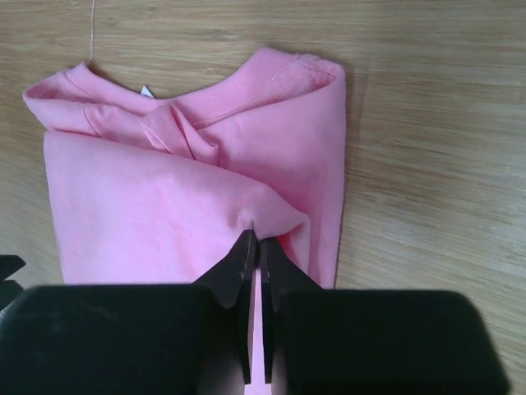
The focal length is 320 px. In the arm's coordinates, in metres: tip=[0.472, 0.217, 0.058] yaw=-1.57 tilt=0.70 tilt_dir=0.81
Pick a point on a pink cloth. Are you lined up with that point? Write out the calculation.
Pink cloth: pixel (158, 181)
Spot straight below the gripper: (295, 206)
Offset right in the picture ≈ -0.069 m
Offset up in the picture ≈ 0.012 m
Picture right, in the arm's axes = (cos(yaw), sin(yaw)) = (cos(-1.57), sin(-1.57)) = (0.001, -1.000)
Picture up, in the arm's axes = (-sin(yaw), cos(yaw)) = (1.000, 0.001)
Move = offset right × picture right + offset up × picture up = -0.069 × (0.001, -1.000) + 0.012 × (1.000, 0.001) = (0.012, 0.069) m
New position = tip + move = (0.472, 0.217) + (0.012, 0.069) = (0.484, 0.286) m
Length of the move = √(0.012² + 0.069²) = 0.070 m
Lined up (within 0.02 m)? 0.070 ≥ 0.02, so no
